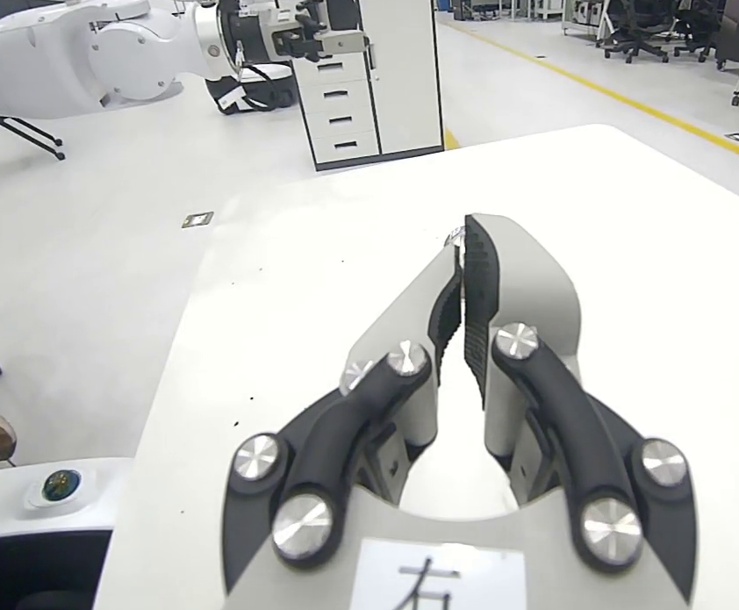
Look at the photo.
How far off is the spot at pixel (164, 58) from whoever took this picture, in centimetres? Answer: 43.9 centimetres
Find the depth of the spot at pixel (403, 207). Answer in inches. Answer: 19.8 inches
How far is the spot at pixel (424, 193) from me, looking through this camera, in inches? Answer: 20.3 inches
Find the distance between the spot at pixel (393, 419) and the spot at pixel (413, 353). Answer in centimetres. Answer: 1.4 centimetres
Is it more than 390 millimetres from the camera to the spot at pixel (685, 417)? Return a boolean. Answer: False
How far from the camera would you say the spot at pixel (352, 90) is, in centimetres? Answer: 189.9 centimetres
